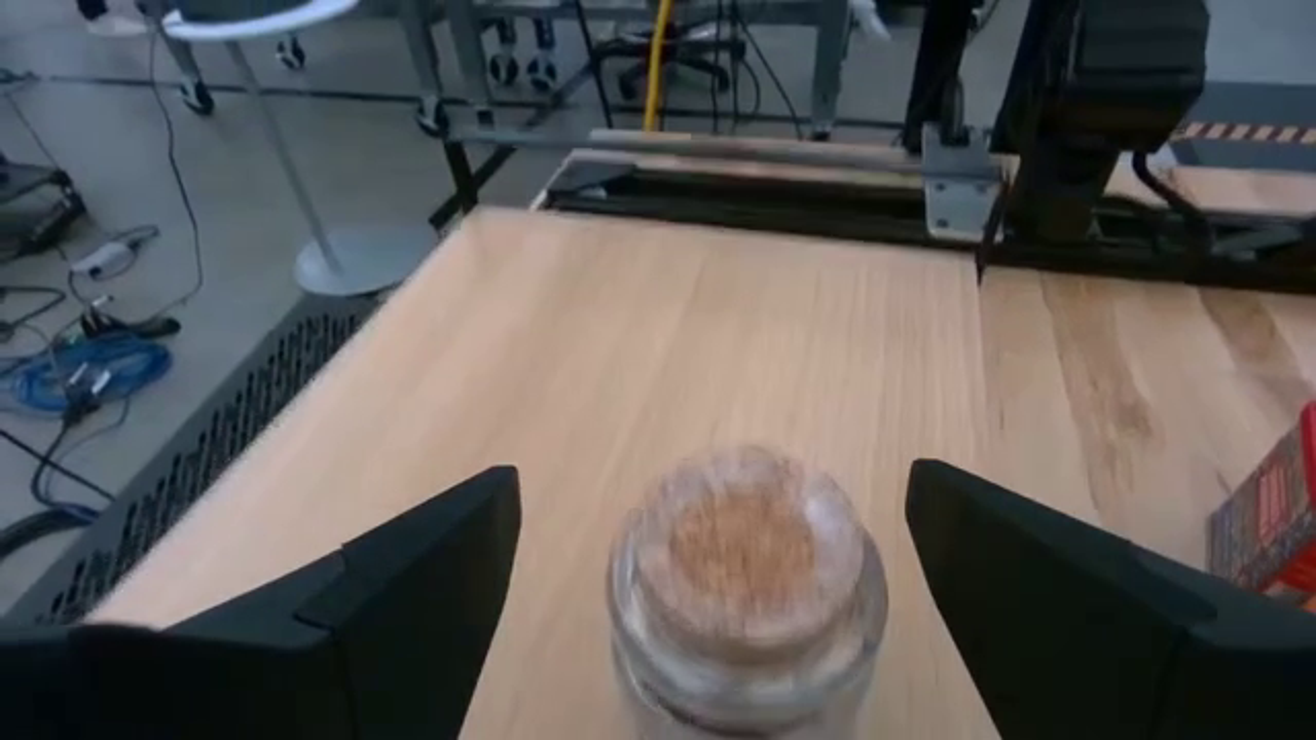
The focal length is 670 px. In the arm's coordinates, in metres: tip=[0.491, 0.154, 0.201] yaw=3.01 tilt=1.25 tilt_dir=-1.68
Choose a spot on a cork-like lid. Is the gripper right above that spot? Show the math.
Cork-like lid: at (747, 541)
Where the gripper would land: (725, 492)
Offset right in the picture ≈ 0.002 m
Offset up in the picture ≈ -0.020 m
Picture right, in the arm's axes = (cos(yaw), sin(yaw)) = (cos(3.01), sin(3.01)) = (-0.991, 0.131)
Picture up, in the arm's axes = (-sin(yaw), cos(yaw)) = (-0.131, -0.991)
Move = offset right × picture right + offset up × picture up = 0.002 × (-0.991, 0.131) + (-0.020) × (-0.131, -0.991) = (0.001, 0.020) m
New position = tip + move = (0.491, 0.154) + (0.001, 0.020) = (0.492, 0.174) m
Distance to move = √(0.001² + 0.020²) = 0.02002 m
Lined up (within 0.02 m)? 0.02002 ≥ 0.02, so no
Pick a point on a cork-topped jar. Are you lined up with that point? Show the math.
Cork-topped jar: at (747, 584)
Where the gripper would land: (725, 492)
Offset right in the picture ≈ 0.000 m
Offset up in the picture ≈ -0.026 m
Picture right, in the arm's axes = (cos(yaw), sin(yaw)) = (cos(3.01), sin(3.01)) = (-0.991, 0.131)
Picture up, in the arm's axes = (-sin(yaw), cos(yaw)) = (-0.131, -0.991)
Move = offset right × picture right + offset up × picture up = 0.000 × (-0.991, 0.131) + (-0.026) × (-0.131, -0.991) = (0.003, 0.026) m
New position = tip + move = (0.491, 0.154) + (0.003, 0.026) = (0.494, 0.180) m
Distance to move = √(0.003² + 0.026²) = 0.026 m
Lined up (within 0.02 m)? 0.026 ≥ 0.02, so no
